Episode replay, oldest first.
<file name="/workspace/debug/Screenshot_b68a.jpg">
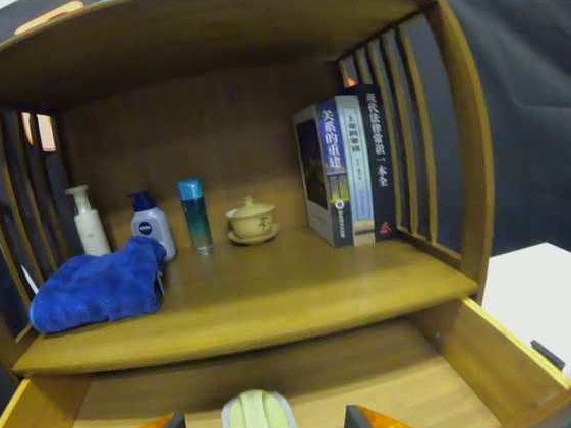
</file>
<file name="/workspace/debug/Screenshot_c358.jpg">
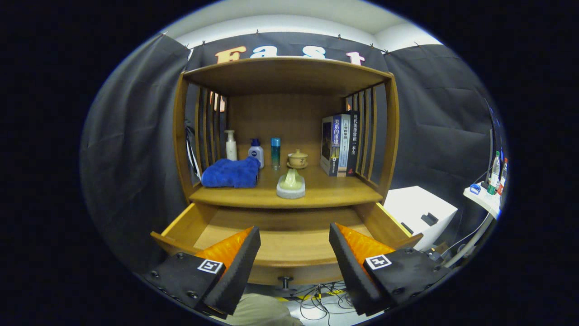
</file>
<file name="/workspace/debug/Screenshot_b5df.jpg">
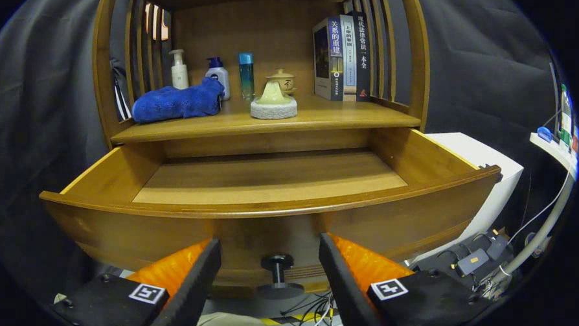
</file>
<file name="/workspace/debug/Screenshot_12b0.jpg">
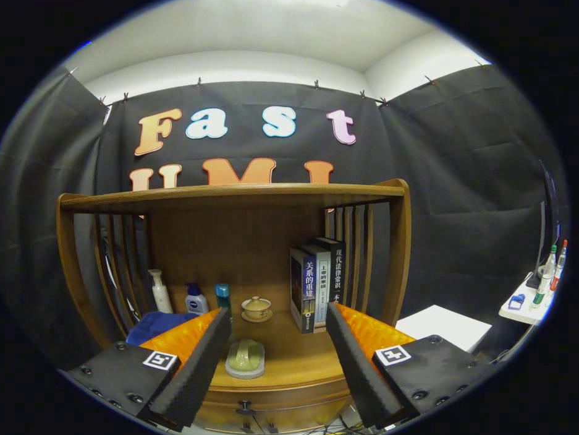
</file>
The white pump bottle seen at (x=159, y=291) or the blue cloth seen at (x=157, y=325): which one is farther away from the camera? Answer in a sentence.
Between the white pump bottle seen at (x=159, y=291) and the blue cloth seen at (x=157, y=325), the more distant from the lens is the white pump bottle.

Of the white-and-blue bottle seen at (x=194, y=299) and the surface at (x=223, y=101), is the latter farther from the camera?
yes

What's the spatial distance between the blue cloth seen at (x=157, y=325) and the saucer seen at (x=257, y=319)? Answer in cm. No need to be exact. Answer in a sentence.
The blue cloth seen at (x=157, y=325) and the saucer seen at (x=257, y=319) are 27 cm apart.

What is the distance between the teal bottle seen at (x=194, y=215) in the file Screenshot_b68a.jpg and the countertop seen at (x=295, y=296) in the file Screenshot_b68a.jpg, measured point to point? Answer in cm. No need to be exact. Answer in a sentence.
Taking depth into account, the teal bottle seen at (x=194, y=215) in the file Screenshot_b68a.jpg and the countertop seen at (x=295, y=296) in the file Screenshot_b68a.jpg are 26 cm apart.

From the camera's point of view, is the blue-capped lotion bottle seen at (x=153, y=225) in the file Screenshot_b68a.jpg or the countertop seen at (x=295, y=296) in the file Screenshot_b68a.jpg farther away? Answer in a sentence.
Between the blue-capped lotion bottle seen at (x=153, y=225) in the file Screenshot_b68a.jpg and the countertop seen at (x=295, y=296) in the file Screenshot_b68a.jpg, the one that lies farther from the camera is the blue-capped lotion bottle.

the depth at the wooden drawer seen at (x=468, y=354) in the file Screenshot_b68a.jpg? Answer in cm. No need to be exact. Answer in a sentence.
The wooden drawer seen at (x=468, y=354) in the file Screenshot_b68a.jpg has a depth from the camera of 30 cm.

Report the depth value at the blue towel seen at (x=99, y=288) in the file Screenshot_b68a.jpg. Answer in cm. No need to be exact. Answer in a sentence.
Looking through the camera, the blue towel seen at (x=99, y=288) in the file Screenshot_b68a.jpg is about 32 cm away.

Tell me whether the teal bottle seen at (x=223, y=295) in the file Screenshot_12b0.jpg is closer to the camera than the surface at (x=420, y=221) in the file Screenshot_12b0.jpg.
yes

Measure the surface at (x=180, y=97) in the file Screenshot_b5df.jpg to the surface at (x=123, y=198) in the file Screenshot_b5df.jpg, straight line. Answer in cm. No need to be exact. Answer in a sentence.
The distance of the surface at (x=180, y=97) in the file Screenshot_b5df.jpg from the surface at (x=123, y=198) in the file Screenshot_b5df.jpg is about 22 cm.

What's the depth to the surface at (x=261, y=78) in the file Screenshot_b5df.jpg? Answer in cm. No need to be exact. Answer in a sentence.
The distance from the camera to the surface at (x=261, y=78) in the file Screenshot_b5df.jpg is 57 cm.

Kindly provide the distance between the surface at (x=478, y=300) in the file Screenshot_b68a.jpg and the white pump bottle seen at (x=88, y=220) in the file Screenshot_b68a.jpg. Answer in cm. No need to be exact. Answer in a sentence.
The direct distance between the surface at (x=478, y=300) in the file Screenshot_b68a.jpg and the white pump bottle seen at (x=88, y=220) in the file Screenshot_b68a.jpg works out to 58 cm.

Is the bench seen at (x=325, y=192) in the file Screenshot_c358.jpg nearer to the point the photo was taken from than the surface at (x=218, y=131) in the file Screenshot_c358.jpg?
yes

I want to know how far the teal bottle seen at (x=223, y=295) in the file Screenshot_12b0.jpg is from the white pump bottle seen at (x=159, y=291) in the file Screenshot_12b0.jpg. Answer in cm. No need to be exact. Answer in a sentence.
distance from the teal bottle seen at (x=223, y=295) in the file Screenshot_12b0.jpg to the white pump bottle seen at (x=159, y=291) in the file Screenshot_12b0.jpg is roughly 19 cm

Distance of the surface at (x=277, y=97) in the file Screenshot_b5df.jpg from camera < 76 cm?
yes

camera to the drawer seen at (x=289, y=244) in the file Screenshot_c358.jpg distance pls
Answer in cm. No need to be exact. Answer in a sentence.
The camera is separated from the drawer seen at (x=289, y=244) in the file Screenshot_c358.jpg by 33 cm.

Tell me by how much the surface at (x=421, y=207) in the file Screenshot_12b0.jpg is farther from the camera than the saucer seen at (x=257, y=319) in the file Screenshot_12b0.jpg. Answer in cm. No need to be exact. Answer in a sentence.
The range offset of the surface at (x=421, y=207) in the file Screenshot_12b0.jpg beyond the saucer seen at (x=257, y=319) in the file Screenshot_12b0.jpg is 56 cm.

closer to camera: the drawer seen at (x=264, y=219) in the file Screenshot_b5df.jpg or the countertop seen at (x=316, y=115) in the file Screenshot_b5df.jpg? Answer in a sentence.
Of the two, the drawer seen at (x=264, y=219) in the file Screenshot_b5df.jpg and the countertop seen at (x=316, y=115) in the file Screenshot_b5df.jpg, the one nearest the camera is the drawer.

